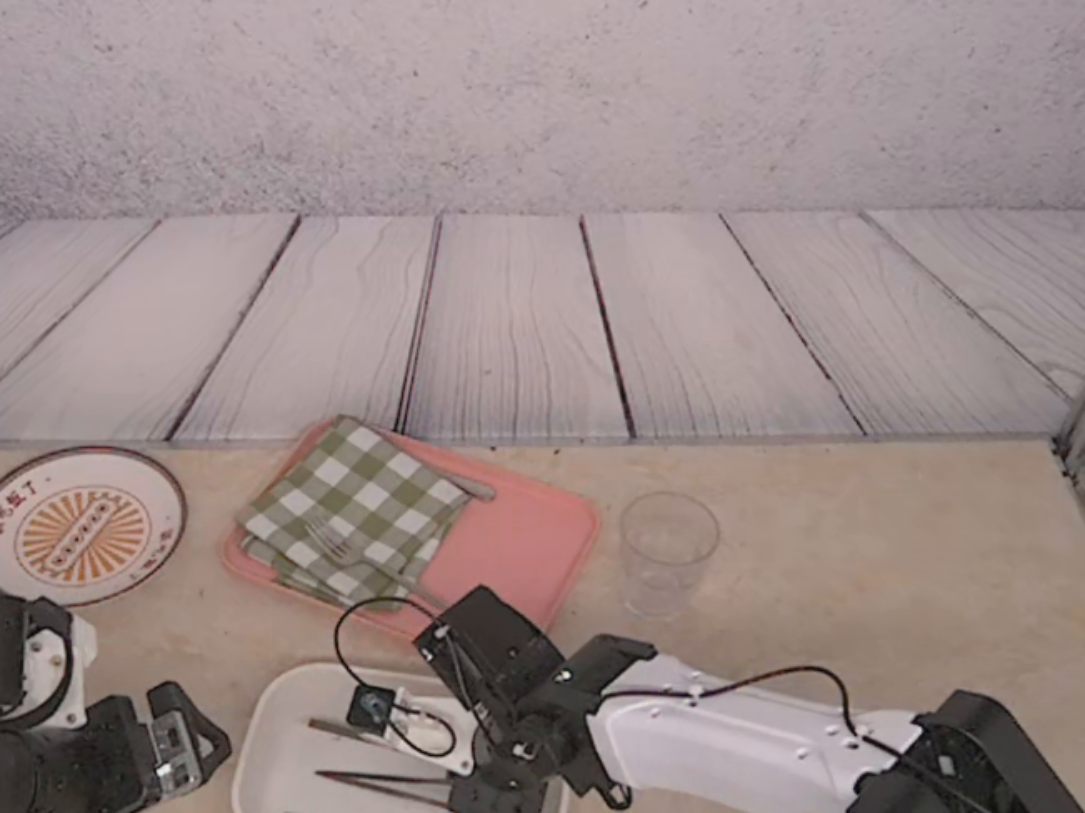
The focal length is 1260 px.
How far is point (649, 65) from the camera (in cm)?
98.2
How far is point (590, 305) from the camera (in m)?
1.15
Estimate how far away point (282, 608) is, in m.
1.11
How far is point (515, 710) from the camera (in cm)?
72.7
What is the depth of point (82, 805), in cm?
71.3
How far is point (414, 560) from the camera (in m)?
1.13
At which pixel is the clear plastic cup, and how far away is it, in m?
(664, 535), 1.118 m
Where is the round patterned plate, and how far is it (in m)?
(80, 522), 1.175 m
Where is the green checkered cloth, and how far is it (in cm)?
(355, 513), 116.0 cm
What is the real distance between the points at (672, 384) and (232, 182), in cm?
46.0
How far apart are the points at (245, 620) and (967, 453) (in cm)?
72.1
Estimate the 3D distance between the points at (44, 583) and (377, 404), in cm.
36.0
